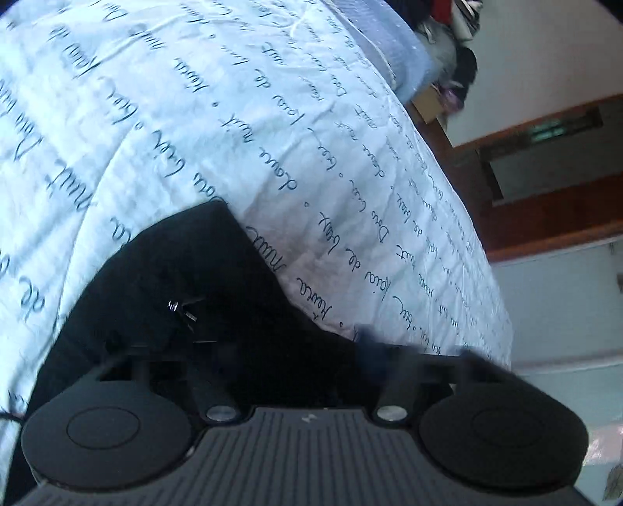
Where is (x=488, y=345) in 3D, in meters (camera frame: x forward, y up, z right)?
(0.532, -0.187, 0.400)

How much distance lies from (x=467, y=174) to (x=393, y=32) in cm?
262.4

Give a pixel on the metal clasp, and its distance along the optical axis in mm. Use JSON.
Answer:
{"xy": [183, 307], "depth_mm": 164}

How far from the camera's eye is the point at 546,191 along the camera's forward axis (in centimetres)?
204.8

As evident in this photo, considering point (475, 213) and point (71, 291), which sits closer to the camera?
point (71, 291)

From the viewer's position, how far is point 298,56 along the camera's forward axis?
0.29 m

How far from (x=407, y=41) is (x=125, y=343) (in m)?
0.96

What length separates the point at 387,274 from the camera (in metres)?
0.32

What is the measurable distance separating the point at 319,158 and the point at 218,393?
0.26m

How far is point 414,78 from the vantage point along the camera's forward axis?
70.0 cm

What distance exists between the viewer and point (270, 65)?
26.0 centimetres

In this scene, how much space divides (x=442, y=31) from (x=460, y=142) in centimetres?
105.2

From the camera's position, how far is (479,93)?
66.01 inches

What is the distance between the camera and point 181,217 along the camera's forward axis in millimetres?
177

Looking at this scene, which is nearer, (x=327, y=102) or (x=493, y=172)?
(x=327, y=102)

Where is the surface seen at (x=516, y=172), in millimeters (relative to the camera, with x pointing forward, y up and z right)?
(3026, 1182, 2800)

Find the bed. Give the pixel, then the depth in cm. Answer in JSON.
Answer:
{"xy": [233, 116], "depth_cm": 22.0}

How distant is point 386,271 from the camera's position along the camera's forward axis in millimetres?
318

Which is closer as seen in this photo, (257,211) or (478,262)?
(257,211)
